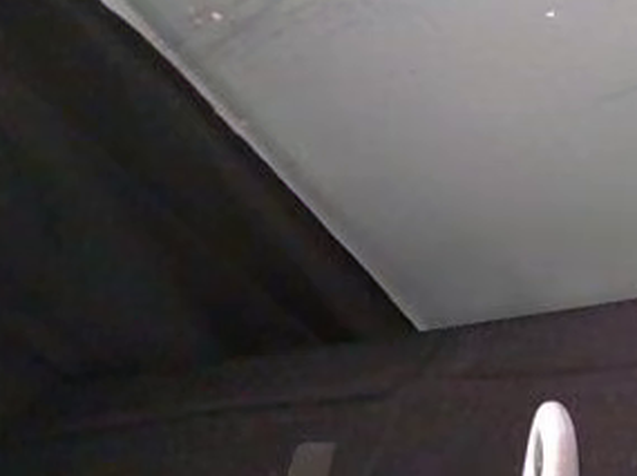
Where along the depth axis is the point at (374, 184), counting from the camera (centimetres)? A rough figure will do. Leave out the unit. 97
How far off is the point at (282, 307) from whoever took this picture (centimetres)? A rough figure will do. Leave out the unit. 104
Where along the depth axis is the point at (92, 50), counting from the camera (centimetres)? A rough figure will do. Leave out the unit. 90
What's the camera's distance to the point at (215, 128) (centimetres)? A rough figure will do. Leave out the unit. 94
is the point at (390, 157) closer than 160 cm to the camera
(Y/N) Y.
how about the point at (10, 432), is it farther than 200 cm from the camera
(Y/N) N.
